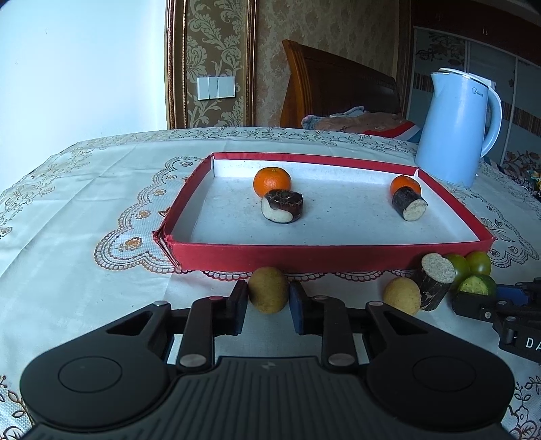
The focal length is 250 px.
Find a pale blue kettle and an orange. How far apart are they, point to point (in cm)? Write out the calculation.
Pale blue kettle: at (453, 143), depth ≈ 37.7 cm
Orange: at (271, 177), depth ≈ 27.2 cm
Gap across the image ≈ 37.5 cm
Depth gap = 37.7 − 27.2 = 10.5 cm
Distance = √(gap across the image² + depth gap²) = √(37.5² + 10.5²) = 38.9 cm
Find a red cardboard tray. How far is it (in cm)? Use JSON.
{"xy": [215, 226], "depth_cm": 24.2}
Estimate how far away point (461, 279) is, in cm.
16.3
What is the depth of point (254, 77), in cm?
98.8
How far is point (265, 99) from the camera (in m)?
1.134
